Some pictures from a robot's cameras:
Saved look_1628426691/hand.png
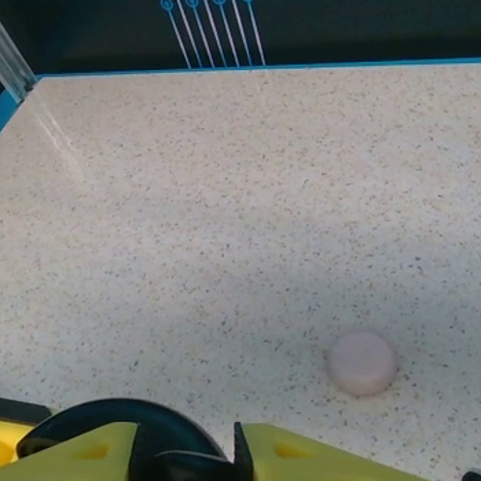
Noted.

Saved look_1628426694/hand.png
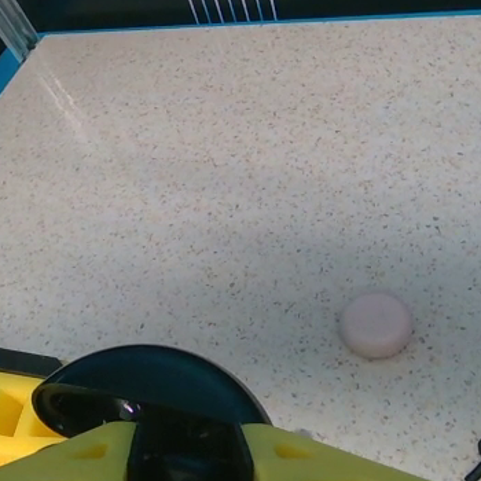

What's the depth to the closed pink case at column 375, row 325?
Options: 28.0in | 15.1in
15.1in
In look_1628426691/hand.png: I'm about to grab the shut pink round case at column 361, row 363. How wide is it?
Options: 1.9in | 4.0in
1.9in
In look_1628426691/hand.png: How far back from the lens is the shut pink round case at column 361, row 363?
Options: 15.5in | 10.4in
15.5in
